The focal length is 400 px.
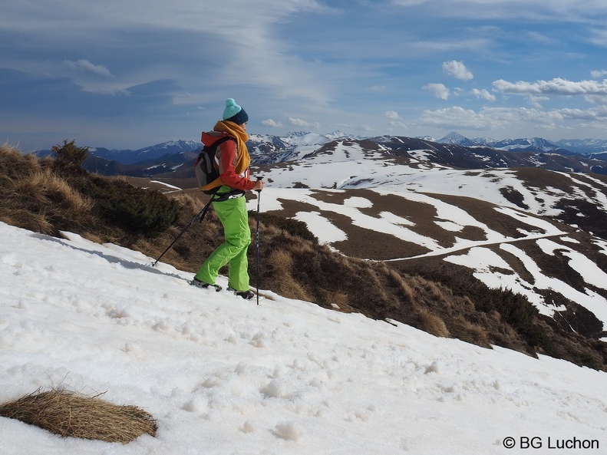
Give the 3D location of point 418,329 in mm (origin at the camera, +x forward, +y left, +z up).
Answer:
(11942, -3480, -3084)

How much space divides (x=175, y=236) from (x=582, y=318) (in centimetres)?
3380

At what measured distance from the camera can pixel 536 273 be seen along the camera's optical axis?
38413 millimetres

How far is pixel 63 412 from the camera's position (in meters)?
2.56

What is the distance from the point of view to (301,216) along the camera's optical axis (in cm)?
4375

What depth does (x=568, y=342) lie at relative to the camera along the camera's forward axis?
17.2 meters

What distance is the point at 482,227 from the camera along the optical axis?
2006 inches

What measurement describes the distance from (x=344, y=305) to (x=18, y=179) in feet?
31.8

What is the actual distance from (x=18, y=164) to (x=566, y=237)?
59.7 m

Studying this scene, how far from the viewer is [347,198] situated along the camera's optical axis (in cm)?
5768

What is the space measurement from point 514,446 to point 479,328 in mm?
10111

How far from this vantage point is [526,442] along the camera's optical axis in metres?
4.90

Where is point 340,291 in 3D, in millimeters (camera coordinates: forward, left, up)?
(13022, -1215, -2098)

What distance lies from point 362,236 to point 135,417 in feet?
123

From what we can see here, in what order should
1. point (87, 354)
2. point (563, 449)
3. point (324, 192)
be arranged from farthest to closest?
point (324, 192) → point (563, 449) → point (87, 354)

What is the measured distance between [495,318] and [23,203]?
16.2 m

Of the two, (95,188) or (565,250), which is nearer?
(95,188)

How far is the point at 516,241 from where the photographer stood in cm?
4738

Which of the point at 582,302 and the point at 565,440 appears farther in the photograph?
the point at 582,302

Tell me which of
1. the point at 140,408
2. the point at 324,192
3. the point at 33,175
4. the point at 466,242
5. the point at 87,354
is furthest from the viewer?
the point at 324,192

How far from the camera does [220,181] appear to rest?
7408 millimetres

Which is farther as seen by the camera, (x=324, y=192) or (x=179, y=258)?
(x=324, y=192)

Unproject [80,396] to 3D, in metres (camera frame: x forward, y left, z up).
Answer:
(2.89, 1.63, -1.24)
